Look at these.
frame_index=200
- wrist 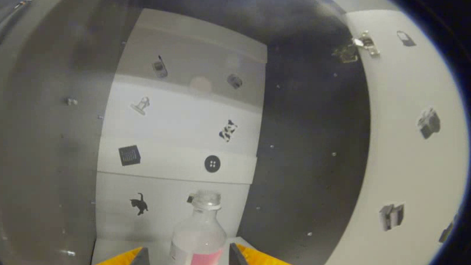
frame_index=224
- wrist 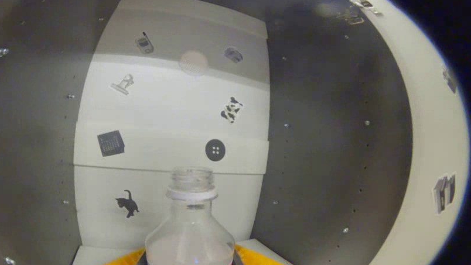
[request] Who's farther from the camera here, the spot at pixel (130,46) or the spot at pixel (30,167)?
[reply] the spot at pixel (130,46)
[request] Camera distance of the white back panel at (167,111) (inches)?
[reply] about 11.9 in
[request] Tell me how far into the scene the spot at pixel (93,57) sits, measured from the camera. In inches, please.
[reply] about 9.5 in
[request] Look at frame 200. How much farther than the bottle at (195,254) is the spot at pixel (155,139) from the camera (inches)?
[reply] about 7.8 in
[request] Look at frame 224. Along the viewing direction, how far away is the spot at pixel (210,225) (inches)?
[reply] about 4.0 in
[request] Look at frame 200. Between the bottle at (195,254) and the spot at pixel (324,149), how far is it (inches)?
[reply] about 11.3 in
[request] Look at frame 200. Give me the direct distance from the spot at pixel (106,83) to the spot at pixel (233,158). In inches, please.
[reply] about 13.1 in
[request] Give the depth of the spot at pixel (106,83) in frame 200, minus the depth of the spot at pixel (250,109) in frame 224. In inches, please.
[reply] -5.4 in
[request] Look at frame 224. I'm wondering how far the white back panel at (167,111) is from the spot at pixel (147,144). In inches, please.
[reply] about 2.9 in
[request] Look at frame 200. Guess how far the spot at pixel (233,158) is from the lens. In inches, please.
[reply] about 17.6 in
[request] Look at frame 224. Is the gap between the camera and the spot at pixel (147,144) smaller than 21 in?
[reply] yes
